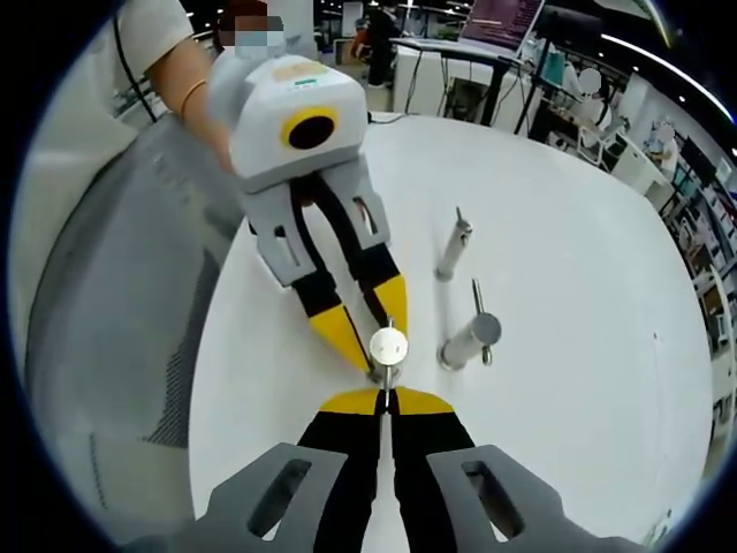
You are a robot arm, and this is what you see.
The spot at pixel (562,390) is 0 cm above the tabletop.
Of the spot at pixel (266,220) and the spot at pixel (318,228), the spot at pixel (318,228) is lower.
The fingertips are 4 cm off the tabletop.
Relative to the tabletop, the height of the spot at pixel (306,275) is 7 cm.
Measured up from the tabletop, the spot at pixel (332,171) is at 9 cm.
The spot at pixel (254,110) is 15 cm above the tabletop.
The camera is 18 cm above the tabletop.
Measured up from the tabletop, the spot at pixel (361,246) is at 7 cm.
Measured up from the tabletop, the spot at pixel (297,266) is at 7 cm.
